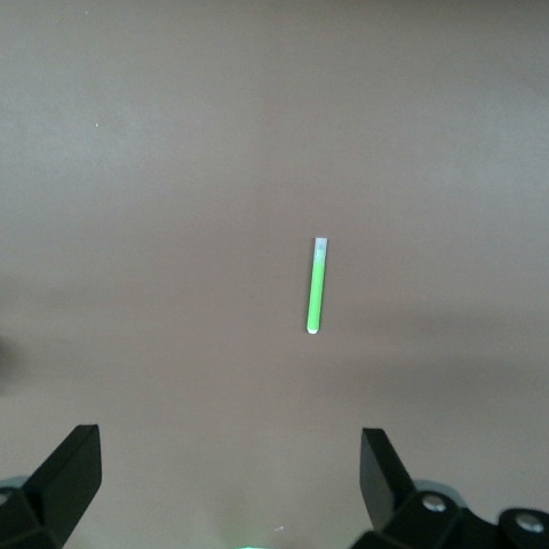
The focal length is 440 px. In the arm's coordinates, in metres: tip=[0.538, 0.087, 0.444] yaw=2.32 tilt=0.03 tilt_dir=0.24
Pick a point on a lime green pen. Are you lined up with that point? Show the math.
Lime green pen: pixel (315, 284)
Spot straight below the gripper: (258, 273)
Offset right in the picture ≈ 0.074 m
Offset up in the picture ≈ -0.014 m
Picture right, in the arm's axes = (cos(yaw), sin(yaw)) = (cos(2.32), sin(2.32)) = (-0.681, 0.732)
Picture up, in the arm's axes = (-sin(yaw), cos(yaw)) = (-0.732, -0.681)
Move = offset right × picture right + offset up × picture up = 0.074 × (-0.681, 0.732) + (-0.014) × (-0.732, -0.681) = (-0.040, 0.064) m
Goal = tip + move = (0.538, 0.087) + (-0.040, 0.064) = (0.498, 0.151) m
Distance to move = √((-0.040)² + 0.064²) = 0.075 m
Lined up (within 0.02 m)? 0.075 ≥ 0.02, so no
